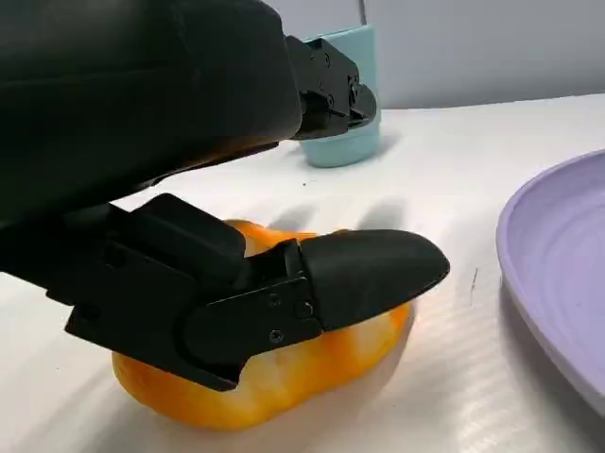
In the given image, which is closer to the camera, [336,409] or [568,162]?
[336,409]

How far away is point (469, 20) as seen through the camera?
13.84 inches

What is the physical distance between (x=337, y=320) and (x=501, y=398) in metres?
0.057

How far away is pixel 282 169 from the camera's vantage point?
326mm

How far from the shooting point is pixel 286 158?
13.97 inches

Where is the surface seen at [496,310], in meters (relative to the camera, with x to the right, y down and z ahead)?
(0.069, 0.030, 0.135)

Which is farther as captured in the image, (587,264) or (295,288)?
(587,264)

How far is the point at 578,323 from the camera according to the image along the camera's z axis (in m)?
0.117

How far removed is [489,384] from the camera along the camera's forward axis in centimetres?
11.0

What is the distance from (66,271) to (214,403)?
2.20 inches

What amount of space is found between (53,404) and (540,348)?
17.4 centimetres

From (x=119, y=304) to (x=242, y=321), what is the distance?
1.04 inches

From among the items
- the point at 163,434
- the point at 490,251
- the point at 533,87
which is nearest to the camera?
the point at 163,434

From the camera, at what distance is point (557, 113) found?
0.979ft

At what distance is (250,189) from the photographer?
0.300 metres

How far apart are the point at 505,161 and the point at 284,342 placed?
21.6 cm

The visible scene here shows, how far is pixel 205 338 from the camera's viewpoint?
85mm

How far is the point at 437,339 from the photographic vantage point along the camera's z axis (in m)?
0.129

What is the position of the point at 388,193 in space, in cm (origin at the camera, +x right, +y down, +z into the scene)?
(5.1, -2.2, 23.8)

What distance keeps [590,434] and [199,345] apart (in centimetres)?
9.8

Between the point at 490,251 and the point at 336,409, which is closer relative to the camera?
the point at 336,409

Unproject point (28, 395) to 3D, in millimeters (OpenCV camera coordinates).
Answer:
(-110, 67, 145)

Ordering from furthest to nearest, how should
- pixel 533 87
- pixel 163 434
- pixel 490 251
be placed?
1. pixel 533 87
2. pixel 490 251
3. pixel 163 434
